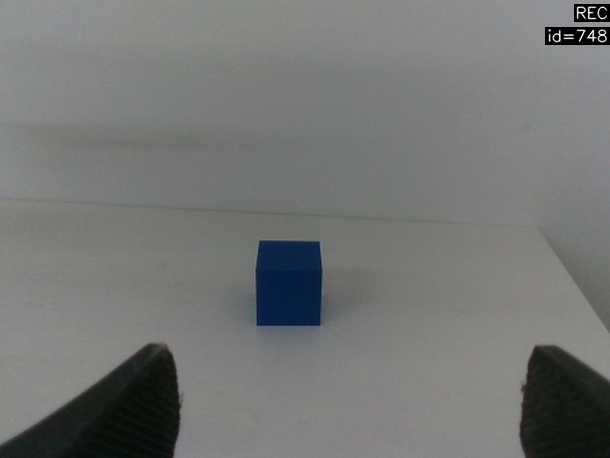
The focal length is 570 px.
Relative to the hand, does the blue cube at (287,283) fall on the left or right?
left
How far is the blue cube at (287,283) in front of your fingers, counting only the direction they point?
29.4 centimeters
